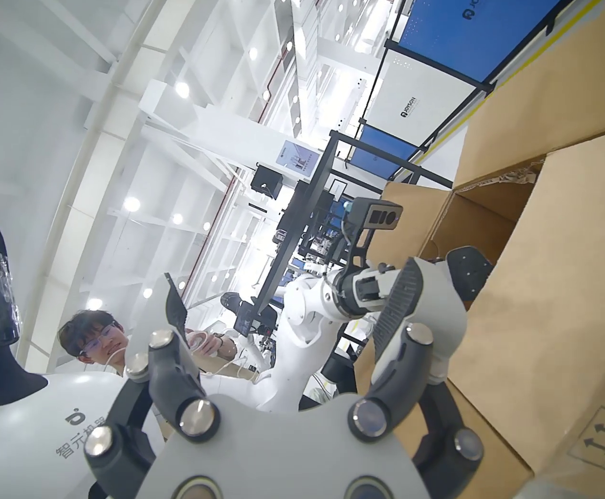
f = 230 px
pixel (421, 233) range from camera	40.4 centimeters
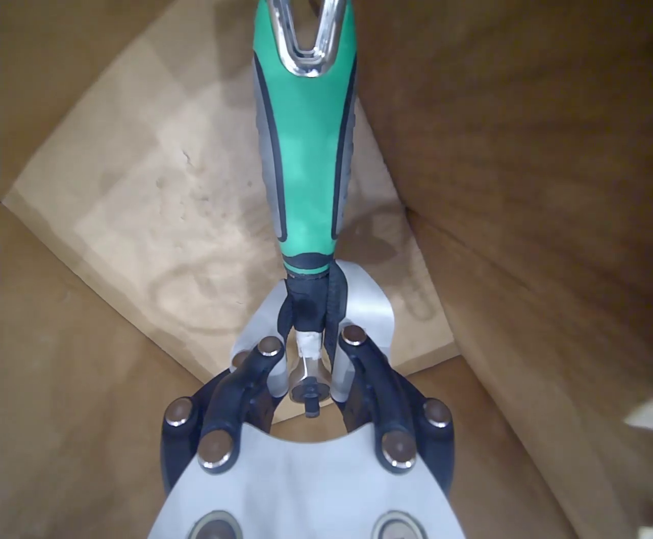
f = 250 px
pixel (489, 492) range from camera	14.2 centimeters
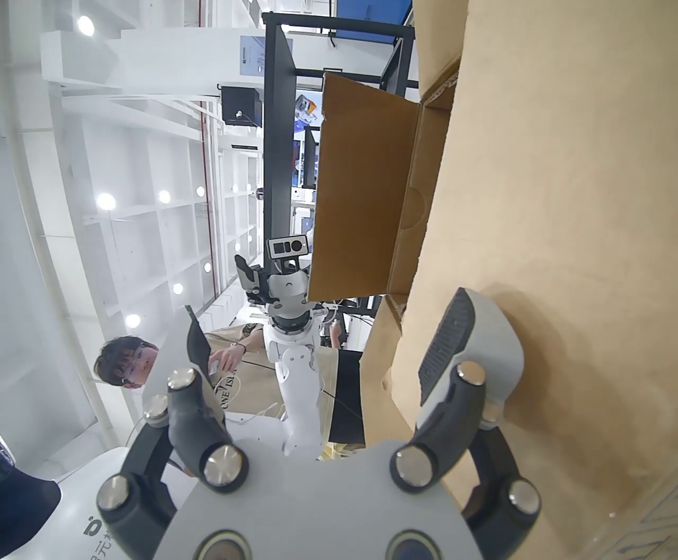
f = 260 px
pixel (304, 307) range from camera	37.3 centimeters
